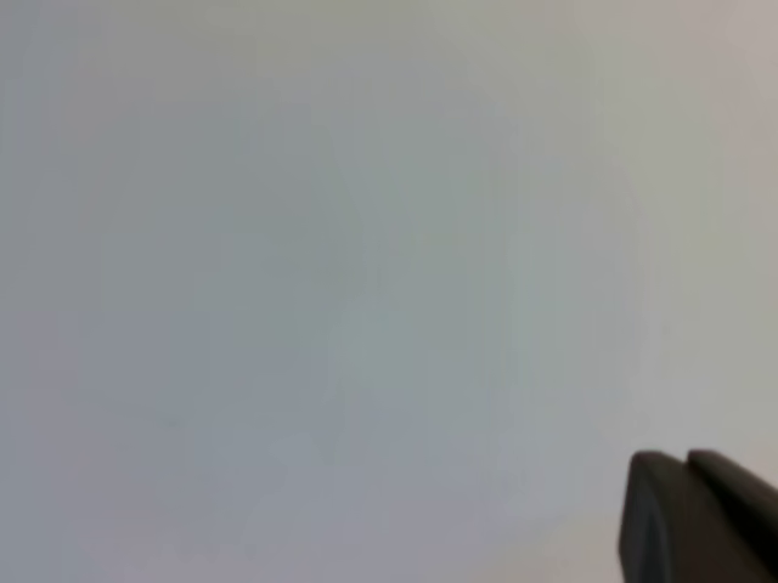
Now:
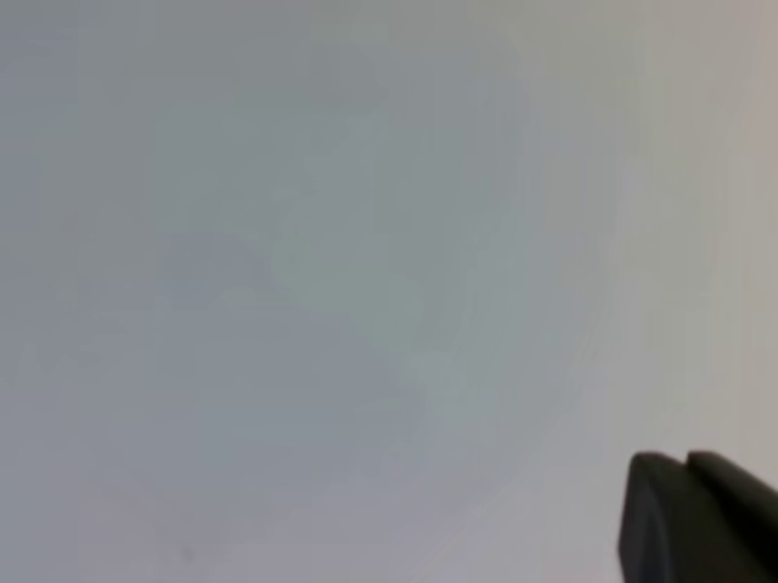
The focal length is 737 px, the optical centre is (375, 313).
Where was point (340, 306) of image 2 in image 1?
[168, 122]
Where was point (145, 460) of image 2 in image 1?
[62, 336]
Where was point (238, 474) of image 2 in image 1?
[151, 315]
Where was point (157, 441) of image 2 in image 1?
[64, 314]
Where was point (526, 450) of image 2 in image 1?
[392, 187]
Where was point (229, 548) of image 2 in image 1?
[175, 387]
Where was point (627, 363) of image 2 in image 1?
[443, 72]
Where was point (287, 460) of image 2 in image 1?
[189, 285]
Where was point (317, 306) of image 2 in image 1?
[147, 130]
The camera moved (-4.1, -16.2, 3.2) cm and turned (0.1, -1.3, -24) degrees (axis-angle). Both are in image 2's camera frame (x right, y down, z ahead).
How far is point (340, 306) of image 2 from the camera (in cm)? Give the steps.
Same point in image 1: (168, 122)
Lens distortion: small
With the camera's turn undone = (168, 122) rotated by (-0.1, 1.3, 24) degrees = (280, 60)
Parallax in y = 60 - 306 = -246 px
Pixels from centre = 60 - 313 = -253 px
Depth = (focal length * move down - pixels from centre * move ahead) / parallax = (737 * (-16.2) - (-253) * 3.2) / (-246) = (-11939.4 - (-809.6)) / (-246) = -11129.8 / (-246) = 45.2 cm
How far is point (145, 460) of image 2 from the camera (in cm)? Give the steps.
Same point in image 1: (62, 336)
Lens distortion: small
With the camera's turn undone = (62, 336) rotated by (-0.1, 1.3, 24) degrees = (98, 212)
Parallax in y = 212 - 460 = -248 px
Pixels from centre = 212 - 313 = -101 px
Depth = (focal length * move down - pixels from centre * move ahead) / parallax = (737 * (-16.2) - (-101) * 3.2) / (-248) = (-11939.4 - (-323.2)) / (-248) = -11616.2 / (-248) = 46.8 cm
